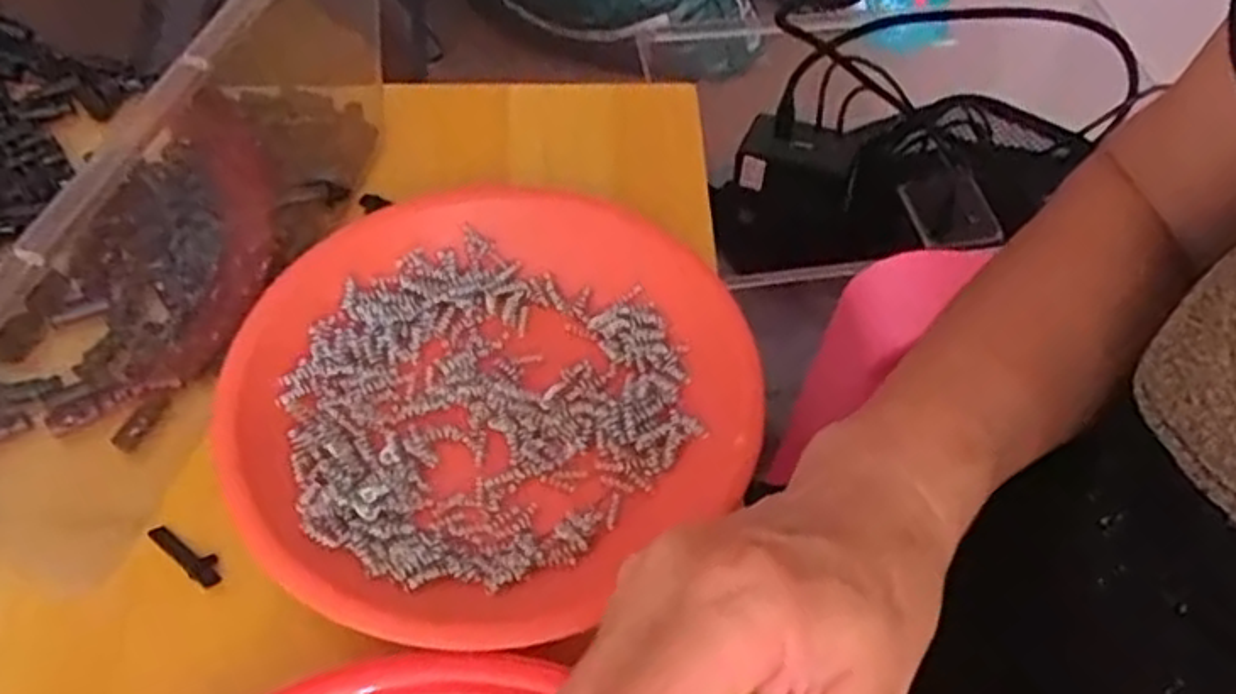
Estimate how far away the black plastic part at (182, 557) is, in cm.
34.5
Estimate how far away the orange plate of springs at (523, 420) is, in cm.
36.4
